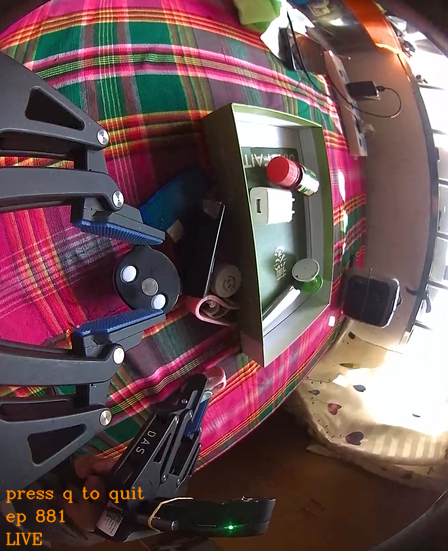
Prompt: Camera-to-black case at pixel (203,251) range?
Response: 13.9 cm.

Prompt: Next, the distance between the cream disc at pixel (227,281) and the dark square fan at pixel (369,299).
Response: 36.1 cm.

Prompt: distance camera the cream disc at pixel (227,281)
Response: 16.6 cm.

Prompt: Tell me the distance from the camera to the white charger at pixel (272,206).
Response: 17.1 cm.

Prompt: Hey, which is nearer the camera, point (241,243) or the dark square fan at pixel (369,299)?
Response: Point (241,243).

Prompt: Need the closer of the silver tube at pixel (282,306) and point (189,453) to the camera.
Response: Point (189,453).

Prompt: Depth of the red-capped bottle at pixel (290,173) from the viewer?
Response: 16.5 cm.

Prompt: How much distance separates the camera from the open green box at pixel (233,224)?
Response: 15.5 cm.

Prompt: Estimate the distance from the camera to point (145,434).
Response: 10.2 cm.

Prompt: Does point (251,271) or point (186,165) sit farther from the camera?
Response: Point (251,271).

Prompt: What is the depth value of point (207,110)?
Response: 13.4 cm.

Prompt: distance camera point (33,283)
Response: 9.6 cm.

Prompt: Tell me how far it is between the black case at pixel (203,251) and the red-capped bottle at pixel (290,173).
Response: 10.9 cm.

